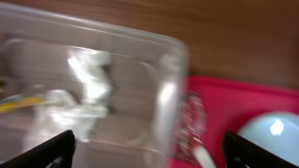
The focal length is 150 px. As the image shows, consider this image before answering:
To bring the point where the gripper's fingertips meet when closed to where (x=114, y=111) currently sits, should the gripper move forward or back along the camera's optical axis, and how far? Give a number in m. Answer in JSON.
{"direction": "forward", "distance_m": 0.172}

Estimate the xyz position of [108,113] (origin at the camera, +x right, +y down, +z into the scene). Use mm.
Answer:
(-73, 51, 267)

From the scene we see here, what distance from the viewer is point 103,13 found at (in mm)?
270

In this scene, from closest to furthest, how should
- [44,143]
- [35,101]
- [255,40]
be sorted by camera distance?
[44,143] → [35,101] → [255,40]

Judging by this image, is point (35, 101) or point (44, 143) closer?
point (44, 143)

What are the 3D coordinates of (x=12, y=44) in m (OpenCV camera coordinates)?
(-0.238, -0.069, 0.260)

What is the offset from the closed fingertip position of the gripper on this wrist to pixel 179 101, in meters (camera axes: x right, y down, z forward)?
(0.054, -0.003, 0.175)

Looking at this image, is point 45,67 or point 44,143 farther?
point 45,67

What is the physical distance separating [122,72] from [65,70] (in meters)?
0.100

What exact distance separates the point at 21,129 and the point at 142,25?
27.9cm

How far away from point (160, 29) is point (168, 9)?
4.0 cm

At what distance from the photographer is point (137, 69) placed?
10.66 inches

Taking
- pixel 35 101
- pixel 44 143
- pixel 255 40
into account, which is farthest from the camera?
pixel 255 40

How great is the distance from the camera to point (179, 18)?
0.278 meters

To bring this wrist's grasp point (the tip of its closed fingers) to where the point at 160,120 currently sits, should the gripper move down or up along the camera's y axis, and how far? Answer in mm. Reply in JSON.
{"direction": "down", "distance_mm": 30}

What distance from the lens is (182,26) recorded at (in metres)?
0.278

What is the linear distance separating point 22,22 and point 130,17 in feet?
0.617

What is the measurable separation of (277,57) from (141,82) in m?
0.266

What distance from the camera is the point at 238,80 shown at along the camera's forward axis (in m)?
0.280

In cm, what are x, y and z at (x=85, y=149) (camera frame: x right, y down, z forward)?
(-11.3, 11.3, 26.4)

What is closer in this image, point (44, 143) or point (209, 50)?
point (44, 143)

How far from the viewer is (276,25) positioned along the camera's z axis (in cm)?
28.9

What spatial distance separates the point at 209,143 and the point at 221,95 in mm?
91

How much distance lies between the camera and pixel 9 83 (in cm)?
25.9

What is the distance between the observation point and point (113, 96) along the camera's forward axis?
0.268 meters

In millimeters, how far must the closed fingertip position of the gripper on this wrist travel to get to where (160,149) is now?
194

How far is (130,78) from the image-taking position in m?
0.270
